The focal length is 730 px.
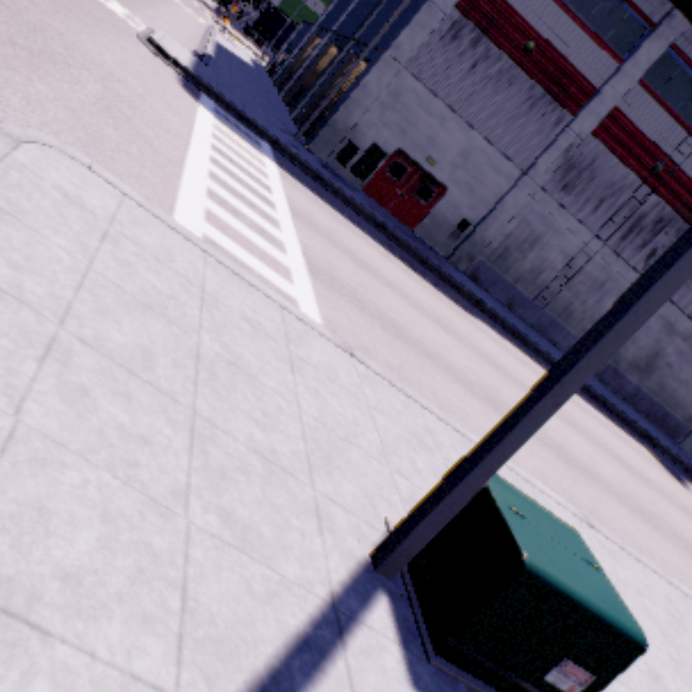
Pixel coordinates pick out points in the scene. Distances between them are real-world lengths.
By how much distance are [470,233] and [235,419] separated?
26625 millimetres

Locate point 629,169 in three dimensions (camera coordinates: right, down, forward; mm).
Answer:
(12134, -7777, 31494)

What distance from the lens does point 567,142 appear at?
30275mm

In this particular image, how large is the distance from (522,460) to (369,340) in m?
3.56

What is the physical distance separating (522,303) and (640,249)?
5.76m

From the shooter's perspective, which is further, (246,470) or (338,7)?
(338,7)

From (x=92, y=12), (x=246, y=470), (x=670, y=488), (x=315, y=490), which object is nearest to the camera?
(x=246, y=470)

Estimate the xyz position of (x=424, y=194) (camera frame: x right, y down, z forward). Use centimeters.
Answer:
(330, -659, 3070)

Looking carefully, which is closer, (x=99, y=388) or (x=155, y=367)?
(x=99, y=388)

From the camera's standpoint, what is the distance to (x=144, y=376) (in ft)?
18.8

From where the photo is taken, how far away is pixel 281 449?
6.52 metres

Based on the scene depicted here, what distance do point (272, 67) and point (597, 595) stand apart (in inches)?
2188

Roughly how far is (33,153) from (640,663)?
875 centimetres

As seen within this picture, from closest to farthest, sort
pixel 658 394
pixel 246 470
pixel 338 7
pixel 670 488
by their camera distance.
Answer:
1. pixel 246 470
2. pixel 670 488
3. pixel 658 394
4. pixel 338 7

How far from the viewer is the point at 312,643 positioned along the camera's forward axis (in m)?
4.84

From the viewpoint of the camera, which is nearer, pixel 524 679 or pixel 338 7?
pixel 524 679

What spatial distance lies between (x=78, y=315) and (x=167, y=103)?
41.4 ft

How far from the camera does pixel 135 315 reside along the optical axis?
6.43 metres

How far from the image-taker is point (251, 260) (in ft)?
37.4

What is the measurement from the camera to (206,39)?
40416mm

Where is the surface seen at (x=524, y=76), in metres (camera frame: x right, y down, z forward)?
(7.25, -11.09, 28.89)

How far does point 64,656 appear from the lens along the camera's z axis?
343cm

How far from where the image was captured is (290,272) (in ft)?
41.2
